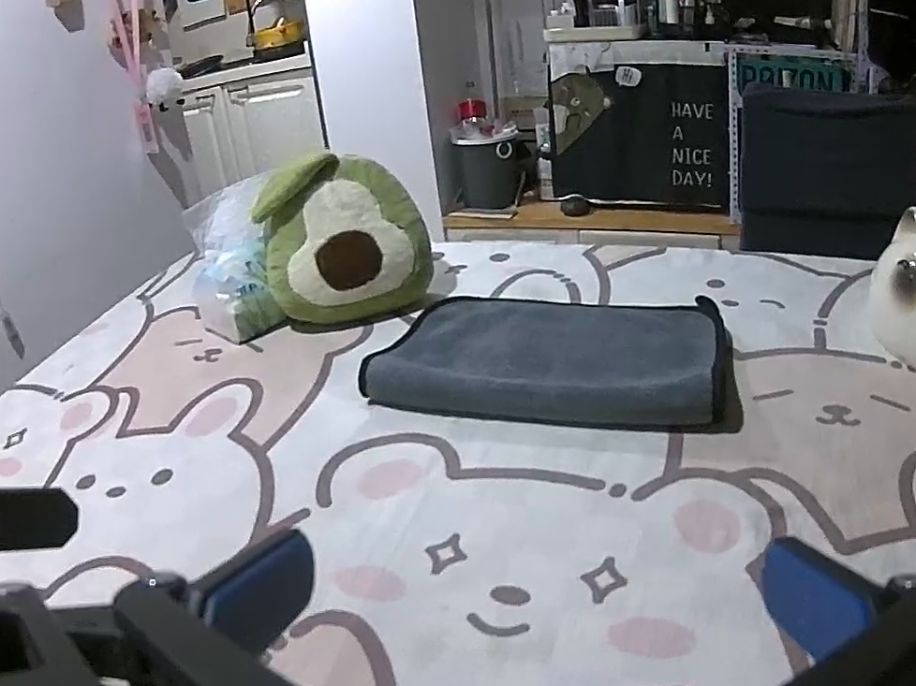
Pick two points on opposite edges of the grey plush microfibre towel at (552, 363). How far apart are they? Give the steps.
Physical size ≈ 30.6 cm
Opposite edges: (363, 363), (731, 363)
Apparent size = 731 − 363 = 368 px
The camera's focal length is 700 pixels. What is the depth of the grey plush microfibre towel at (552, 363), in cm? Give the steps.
Distance from the camera = focal length × physical size / apparent size = 700 × 30.6 / 368 = 58.2 cm
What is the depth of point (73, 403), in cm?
63.1
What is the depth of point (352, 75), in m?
2.258
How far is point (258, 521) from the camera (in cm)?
46.9
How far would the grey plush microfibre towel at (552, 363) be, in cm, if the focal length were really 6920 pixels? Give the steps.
Distance from the camera = focal length × physical size / apparent size = 6920 × 30.6 / 368 = 575.4 cm
